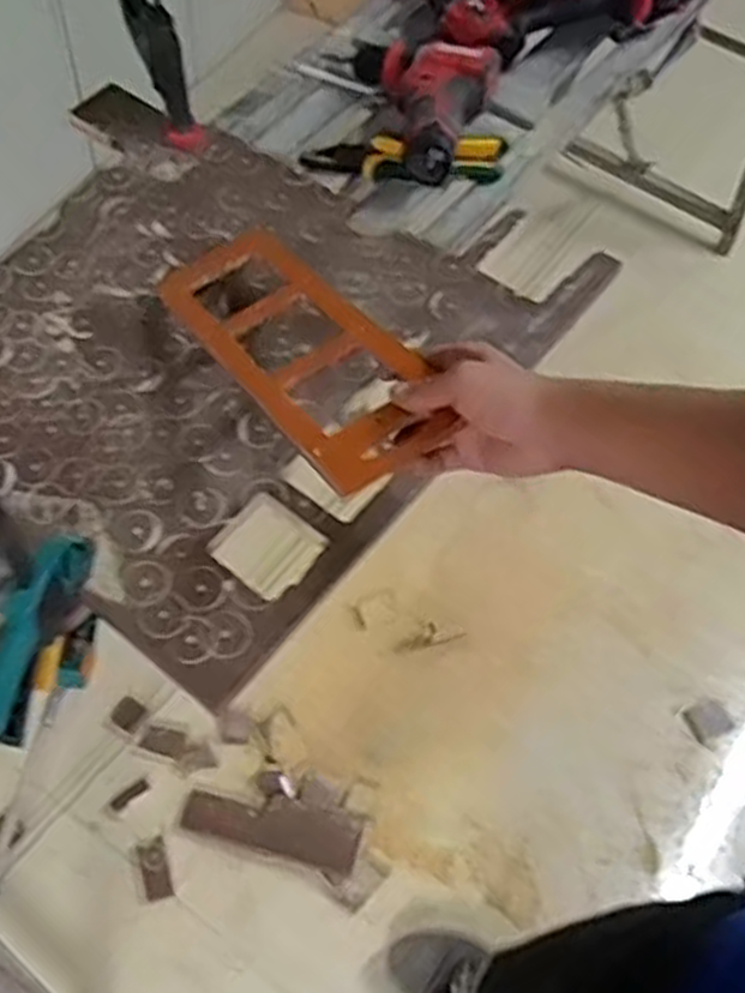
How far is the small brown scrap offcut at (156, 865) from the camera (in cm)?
142.5
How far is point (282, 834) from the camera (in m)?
1.442
